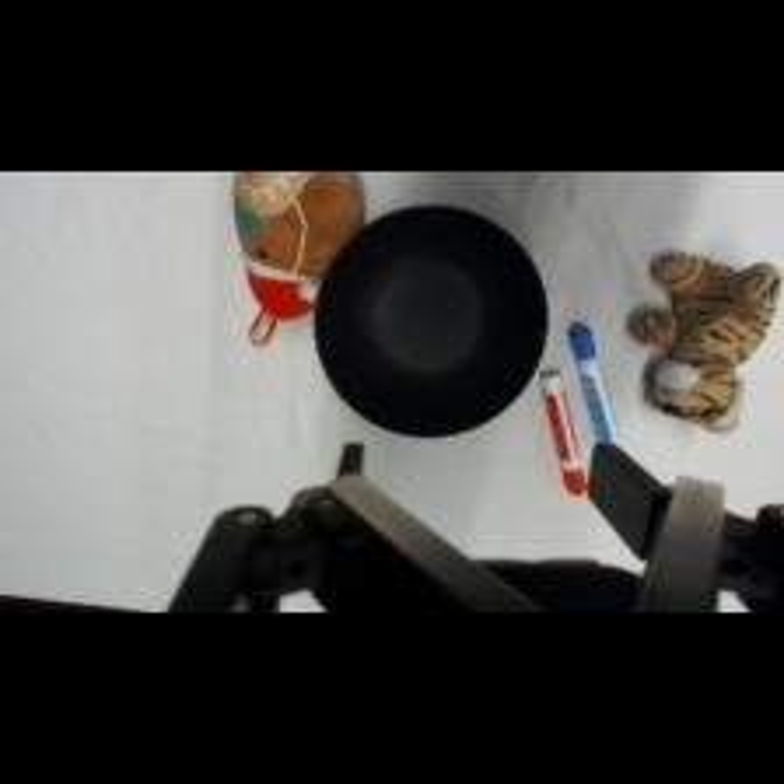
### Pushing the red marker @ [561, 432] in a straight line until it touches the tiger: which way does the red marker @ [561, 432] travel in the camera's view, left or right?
right

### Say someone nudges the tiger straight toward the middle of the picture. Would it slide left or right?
left

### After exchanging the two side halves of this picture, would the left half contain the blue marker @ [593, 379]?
yes

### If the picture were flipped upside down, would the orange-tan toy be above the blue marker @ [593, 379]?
no

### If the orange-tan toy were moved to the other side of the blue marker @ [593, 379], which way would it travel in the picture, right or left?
right

